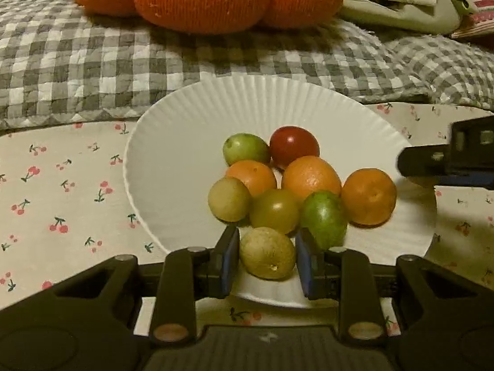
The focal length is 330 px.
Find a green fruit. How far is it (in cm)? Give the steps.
Position in the image: (322, 216)
Opposite edges: (299, 226), (345, 214)
Size in pixels = sqrt((345 - 299)^2 + (226 - 214)^2) = 48 px
Real size: about 2.7 cm
Distance = focal length * real size / size in pixels = 330 * 2.7 / 48 = 18.6 cm
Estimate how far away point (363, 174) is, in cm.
20.4
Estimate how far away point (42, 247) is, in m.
0.174
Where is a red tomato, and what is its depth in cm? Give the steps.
Position in the image: (290, 144)
Opposite edges: (270, 152), (313, 136)
Size in pixels = sqrt((313 - 270)^2 + (152 - 136)^2) = 46 px
Real size: about 3.4 cm
Distance = focal length * real size / size in pixels = 330 * 3.4 / 46 = 24.4 cm
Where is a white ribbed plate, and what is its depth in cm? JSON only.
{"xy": [174, 160], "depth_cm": 21.8}
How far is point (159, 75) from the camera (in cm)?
28.6
